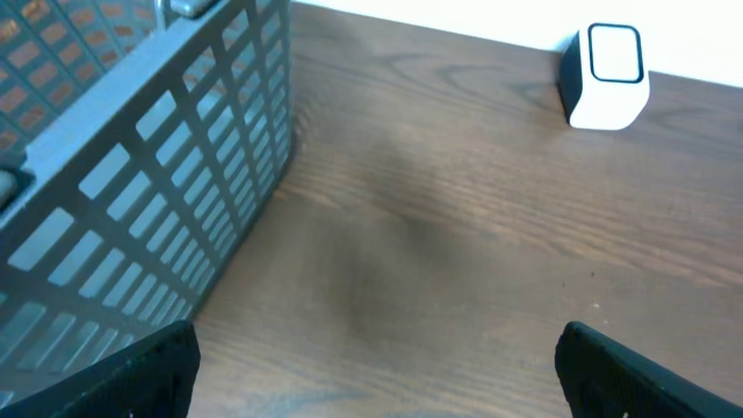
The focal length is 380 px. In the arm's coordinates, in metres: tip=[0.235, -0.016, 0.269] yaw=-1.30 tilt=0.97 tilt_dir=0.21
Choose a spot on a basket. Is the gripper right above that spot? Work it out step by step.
Basket: at (148, 174)
Where the gripper would land: (344, 397)
Offset right in the picture ≈ -0.110 m
Offset up in the picture ≈ 0.092 m
Picture right, in the arm's axes = (cos(yaw), sin(yaw)) = (cos(-1.30), sin(-1.30)) = (0.267, -0.964)
Picture up, in the arm's axes = (-sin(yaw), cos(yaw)) = (0.964, 0.267)
Move = offset right × picture right + offset up × picture up = -0.110 × (0.267, -0.964) + 0.092 × (0.964, 0.267) = (0.059, 0.131) m
Goal = tip + move = (0.235, -0.016) + (0.059, 0.131) = (0.294, 0.115) m
Distance to move = √(0.059² + 0.131²) = 0.144 m
Lined up (within 0.02 m)? 0.144 ≥ 0.02, so no
